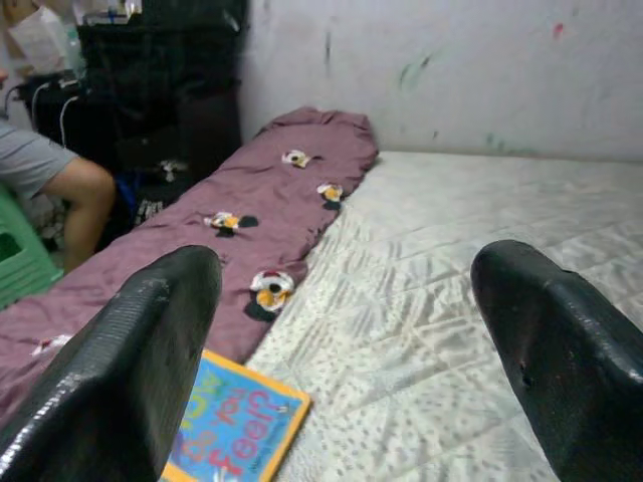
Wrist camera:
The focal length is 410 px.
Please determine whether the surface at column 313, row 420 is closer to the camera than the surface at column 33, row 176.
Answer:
yes
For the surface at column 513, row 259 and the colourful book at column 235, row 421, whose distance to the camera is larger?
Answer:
the colourful book at column 235, row 421
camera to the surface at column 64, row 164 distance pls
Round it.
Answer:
approx. 1.17 meters
